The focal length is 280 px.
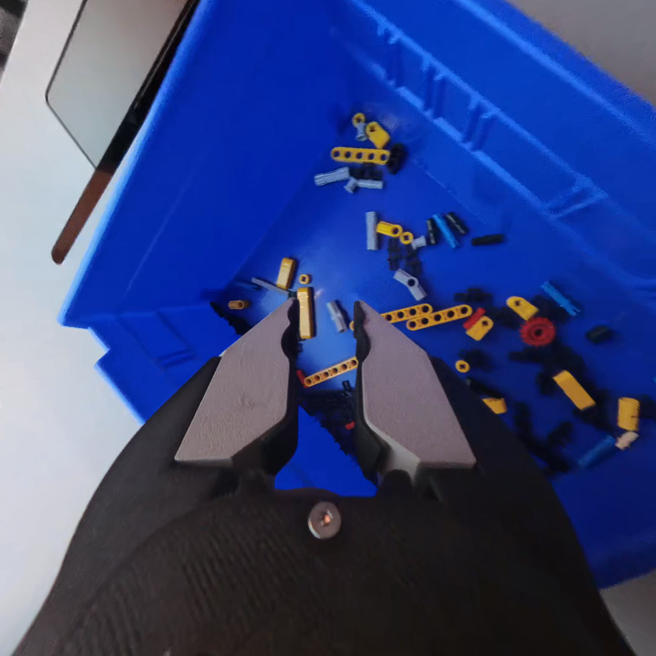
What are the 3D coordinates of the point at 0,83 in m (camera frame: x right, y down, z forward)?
(-0.342, -0.256, 0.288)

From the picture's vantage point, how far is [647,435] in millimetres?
154

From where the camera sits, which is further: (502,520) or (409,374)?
(409,374)

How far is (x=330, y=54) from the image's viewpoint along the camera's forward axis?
143mm

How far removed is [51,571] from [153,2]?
71.7 centimetres

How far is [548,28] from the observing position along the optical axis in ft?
0.482

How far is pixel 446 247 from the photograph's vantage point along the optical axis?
0.576 ft

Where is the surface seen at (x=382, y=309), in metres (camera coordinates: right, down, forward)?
(0.038, -0.013, 0.194)

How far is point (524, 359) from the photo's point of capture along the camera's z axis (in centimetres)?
16.9

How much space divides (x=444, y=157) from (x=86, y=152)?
32.7 cm

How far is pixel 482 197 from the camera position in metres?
0.148

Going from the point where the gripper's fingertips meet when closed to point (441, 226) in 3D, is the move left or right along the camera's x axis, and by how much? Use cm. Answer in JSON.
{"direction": "right", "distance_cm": 7.0}

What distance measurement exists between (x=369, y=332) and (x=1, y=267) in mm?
481

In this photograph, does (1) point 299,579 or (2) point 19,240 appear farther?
(2) point 19,240

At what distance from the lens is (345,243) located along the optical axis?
19.6 centimetres

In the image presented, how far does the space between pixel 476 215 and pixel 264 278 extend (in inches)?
6.06

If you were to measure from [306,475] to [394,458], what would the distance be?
13.6cm

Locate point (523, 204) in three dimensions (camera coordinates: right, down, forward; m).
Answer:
(0.088, -0.056, 0.124)

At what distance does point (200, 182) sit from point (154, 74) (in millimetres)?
172

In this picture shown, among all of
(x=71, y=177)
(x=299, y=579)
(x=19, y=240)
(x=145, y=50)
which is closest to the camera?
(x=299, y=579)

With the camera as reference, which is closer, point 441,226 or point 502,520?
point 502,520

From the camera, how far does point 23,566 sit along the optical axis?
44.8cm

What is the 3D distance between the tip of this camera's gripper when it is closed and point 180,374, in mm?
105

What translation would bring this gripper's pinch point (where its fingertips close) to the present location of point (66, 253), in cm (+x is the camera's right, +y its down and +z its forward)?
(-28.0, -6.5, 14.3)

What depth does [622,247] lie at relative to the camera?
0.102 metres

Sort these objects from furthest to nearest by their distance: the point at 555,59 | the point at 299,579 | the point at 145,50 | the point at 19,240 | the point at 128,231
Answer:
the point at 19,240 > the point at 145,50 > the point at 128,231 > the point at 555,59 > the point at 299,579

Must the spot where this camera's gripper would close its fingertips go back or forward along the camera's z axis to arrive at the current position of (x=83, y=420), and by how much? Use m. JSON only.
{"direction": "forward", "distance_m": 0.177}
